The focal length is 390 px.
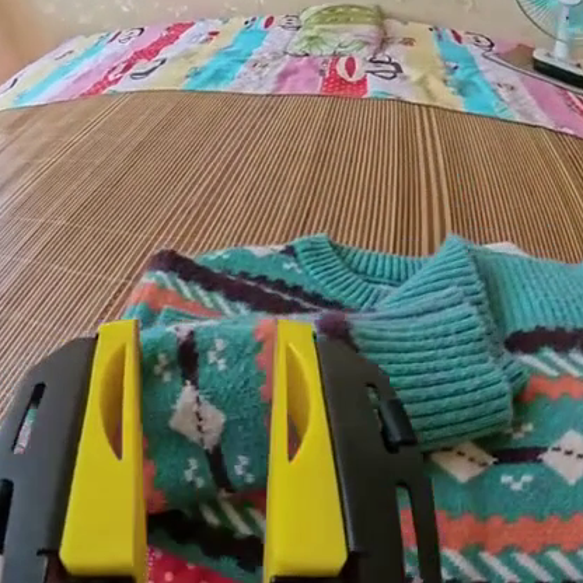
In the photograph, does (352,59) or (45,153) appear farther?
(352,59)

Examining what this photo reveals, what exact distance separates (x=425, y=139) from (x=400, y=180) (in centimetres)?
17.0

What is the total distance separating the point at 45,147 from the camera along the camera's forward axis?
76.4 cm

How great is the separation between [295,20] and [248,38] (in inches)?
10.36

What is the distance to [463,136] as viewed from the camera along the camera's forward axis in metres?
0.739

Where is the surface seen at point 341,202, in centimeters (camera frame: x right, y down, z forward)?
(7.5, -13.1, 58.2)

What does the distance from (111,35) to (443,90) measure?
152.3cm

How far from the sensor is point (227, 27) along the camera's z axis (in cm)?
140.7

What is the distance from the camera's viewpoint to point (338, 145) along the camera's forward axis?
2.306 ft

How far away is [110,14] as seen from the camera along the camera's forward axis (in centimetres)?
155.5

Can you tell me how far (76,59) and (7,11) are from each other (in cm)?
93.8

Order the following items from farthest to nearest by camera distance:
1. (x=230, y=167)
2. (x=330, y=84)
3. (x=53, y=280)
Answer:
(x=330, y=84) → (x=230, y=167) → (x=53, y=280)

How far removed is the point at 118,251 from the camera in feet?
1.655

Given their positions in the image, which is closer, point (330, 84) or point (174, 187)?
point (174, 187)

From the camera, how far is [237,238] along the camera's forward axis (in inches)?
20.63

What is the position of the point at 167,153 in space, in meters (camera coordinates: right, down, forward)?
(-0.224, -0.266, 0.697)

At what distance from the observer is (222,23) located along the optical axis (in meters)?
1.455

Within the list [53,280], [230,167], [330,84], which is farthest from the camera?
[330,84]

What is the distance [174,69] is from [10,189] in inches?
25.88

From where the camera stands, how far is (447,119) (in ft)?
2.598

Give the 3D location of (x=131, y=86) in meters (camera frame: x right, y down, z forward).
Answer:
(-0.427, -0.602, 0.986)

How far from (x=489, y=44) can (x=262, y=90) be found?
99.9 centimetres

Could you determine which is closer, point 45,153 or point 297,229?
point 297,229
